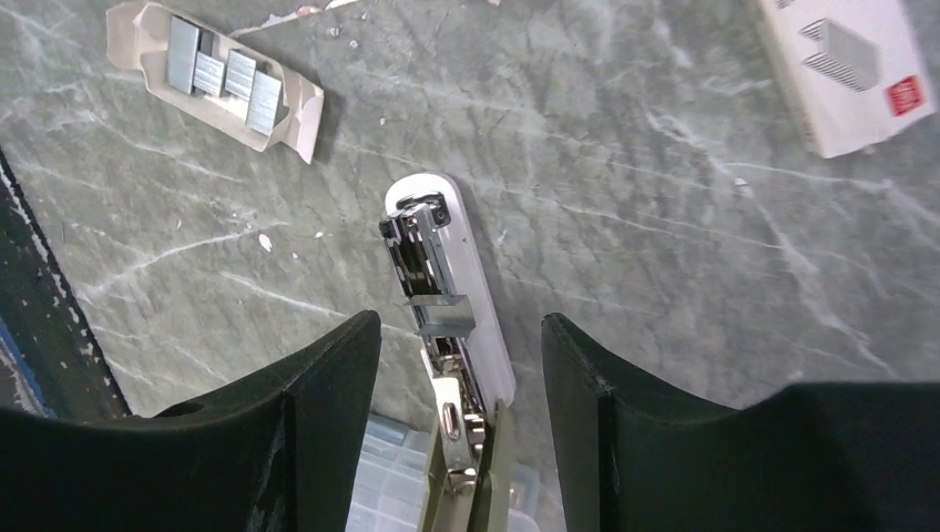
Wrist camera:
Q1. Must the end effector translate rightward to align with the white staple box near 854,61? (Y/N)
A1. Y.

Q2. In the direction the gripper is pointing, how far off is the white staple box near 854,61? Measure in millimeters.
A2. 40 millimeters.

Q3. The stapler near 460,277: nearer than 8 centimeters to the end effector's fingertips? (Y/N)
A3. Y.

